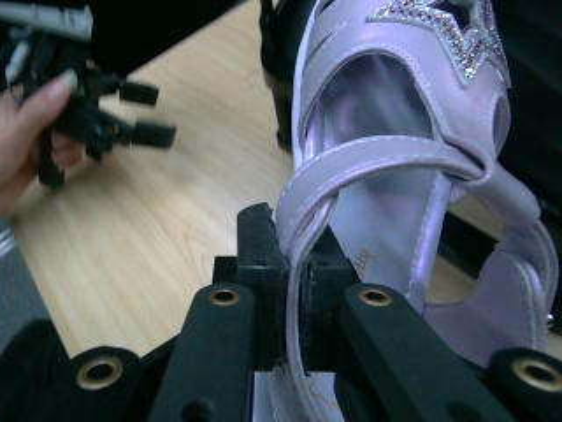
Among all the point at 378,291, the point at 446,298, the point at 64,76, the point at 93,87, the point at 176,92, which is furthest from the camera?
the point at 176,92

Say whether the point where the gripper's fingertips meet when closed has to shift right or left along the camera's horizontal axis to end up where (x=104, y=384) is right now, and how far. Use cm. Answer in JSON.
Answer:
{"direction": "left", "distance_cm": 2.4}

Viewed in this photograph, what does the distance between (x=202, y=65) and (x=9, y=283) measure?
113.3 cm

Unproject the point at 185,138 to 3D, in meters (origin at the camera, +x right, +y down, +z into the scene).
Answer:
(-0.102, -0.078, 0.400)

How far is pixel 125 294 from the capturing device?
0.298m

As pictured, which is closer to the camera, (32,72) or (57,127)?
(32,72)

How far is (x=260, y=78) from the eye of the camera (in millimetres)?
442

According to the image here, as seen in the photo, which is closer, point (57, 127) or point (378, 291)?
point (378, 291)

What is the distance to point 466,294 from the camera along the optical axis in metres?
0.263

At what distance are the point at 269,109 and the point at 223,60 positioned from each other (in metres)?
0.123

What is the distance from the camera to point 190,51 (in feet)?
1.635

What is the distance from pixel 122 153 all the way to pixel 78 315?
0.599 feet

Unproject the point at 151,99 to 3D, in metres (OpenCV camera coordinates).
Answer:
(-0.141, -0.122, 0.406)

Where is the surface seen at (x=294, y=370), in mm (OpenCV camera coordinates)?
(3, 35, 85)

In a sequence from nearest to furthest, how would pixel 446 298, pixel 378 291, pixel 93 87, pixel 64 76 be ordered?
pixel 378 291
pixel 446 298
pixel 64 76
pixel 93 87

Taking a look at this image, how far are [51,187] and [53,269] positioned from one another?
86 mm

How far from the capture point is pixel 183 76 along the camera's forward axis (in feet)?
1.539

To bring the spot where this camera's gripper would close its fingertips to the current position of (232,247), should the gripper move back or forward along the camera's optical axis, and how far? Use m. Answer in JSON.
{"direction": "forward", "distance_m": 0.198}

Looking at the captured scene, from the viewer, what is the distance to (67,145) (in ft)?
1.051

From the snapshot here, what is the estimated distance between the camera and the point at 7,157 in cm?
29.0

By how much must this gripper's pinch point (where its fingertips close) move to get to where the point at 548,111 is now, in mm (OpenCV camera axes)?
(129, -54, 82)

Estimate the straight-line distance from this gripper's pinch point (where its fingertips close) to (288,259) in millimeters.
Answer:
23

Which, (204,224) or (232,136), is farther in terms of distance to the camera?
(232,136)

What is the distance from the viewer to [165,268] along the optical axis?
0.307m

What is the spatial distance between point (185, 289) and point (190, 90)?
10.18 inches

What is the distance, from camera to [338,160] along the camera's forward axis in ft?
0.297

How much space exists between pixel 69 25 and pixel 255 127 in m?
0.187
